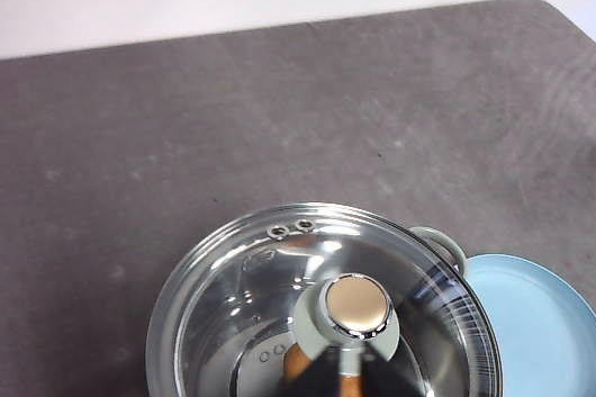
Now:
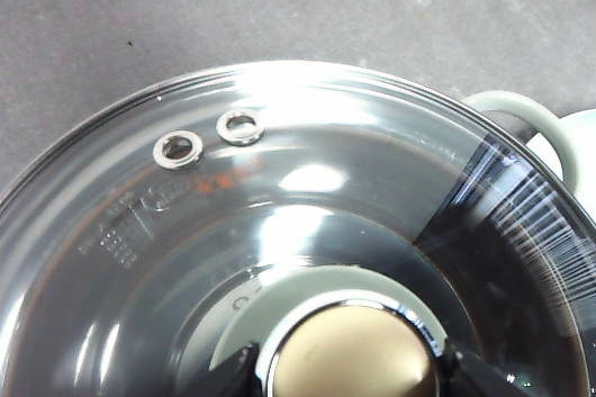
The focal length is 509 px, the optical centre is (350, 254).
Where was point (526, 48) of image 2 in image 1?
[451, 220]
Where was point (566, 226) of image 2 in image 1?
[450, 278]
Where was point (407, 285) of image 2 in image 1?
hidden
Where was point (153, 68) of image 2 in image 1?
[228, 213]
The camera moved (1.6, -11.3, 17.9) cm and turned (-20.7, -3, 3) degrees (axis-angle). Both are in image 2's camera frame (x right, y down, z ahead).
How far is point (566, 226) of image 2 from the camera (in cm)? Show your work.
Match in image 1: (450, 278)
Lens distortion: small
Without the rotation = (450, 278) rotated by (20.7, 3, -3) degrees = (480, 81)
Shift in y = 81 - 226 = -145 px
Pixels from centre = 81 - 254 = -173 px
Depth = (focal length * move down - pixels from centre * move ahead) / shift = (509 * (-11.3) - (-173) * 17.9) / (-145) = (-5751.7 - (-3096.7)) / (-145) = -2655 / (-145) = 18.3 cm
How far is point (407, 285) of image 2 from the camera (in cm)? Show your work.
Match in image 1: hidden, so can't triangulate
Estimated depth ≈ 18.7 cm
